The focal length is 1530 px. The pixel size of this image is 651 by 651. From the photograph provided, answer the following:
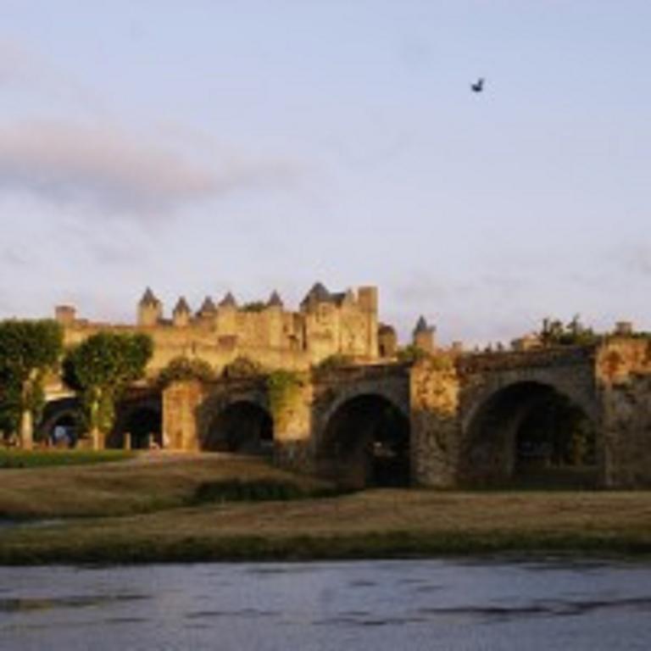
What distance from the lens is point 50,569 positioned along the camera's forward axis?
35594 millimetres

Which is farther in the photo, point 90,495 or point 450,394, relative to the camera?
point 450,394

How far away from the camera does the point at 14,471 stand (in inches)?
2894

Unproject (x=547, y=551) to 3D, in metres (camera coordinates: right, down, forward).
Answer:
(5.06, 5.15, 34.88)

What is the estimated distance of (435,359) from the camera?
7669 cm

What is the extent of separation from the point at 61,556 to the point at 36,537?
467cm

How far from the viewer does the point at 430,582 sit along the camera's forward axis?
29516 millimetres

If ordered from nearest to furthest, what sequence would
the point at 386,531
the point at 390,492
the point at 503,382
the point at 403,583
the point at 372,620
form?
the point at 372,620
the point at 403,583
the point at 386,531
the point at 390,492
the point at 503,382

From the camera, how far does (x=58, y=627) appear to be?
82.3ft

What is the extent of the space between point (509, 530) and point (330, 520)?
871 centimetres

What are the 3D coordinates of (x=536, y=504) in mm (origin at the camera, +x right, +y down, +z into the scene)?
(6304, 5366, 45750)

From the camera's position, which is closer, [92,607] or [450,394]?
[92,607]

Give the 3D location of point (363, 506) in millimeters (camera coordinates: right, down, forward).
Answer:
(1217, 5838, 49312)

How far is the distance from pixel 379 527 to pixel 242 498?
110 feet

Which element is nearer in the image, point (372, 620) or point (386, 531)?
point (372, 620)

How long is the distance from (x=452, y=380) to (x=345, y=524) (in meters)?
33.8

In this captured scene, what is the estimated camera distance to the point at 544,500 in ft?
156

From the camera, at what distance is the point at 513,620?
952 inches

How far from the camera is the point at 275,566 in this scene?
1355 inches

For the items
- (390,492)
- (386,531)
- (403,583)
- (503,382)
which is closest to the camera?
(403,583)

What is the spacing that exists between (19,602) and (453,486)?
46656 millimetres

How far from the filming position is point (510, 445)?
77312 mm

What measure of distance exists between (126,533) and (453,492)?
90.7 ft
